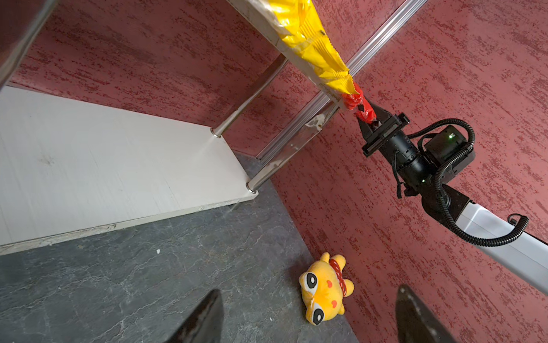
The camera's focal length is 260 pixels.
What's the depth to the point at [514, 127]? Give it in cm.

56.7 cm.

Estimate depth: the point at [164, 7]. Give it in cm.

46.6 cm.

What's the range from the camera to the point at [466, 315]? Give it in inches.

23.3 in.

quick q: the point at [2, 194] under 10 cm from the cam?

No.

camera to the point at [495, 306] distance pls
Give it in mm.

562 mm.

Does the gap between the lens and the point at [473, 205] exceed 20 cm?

Yes.

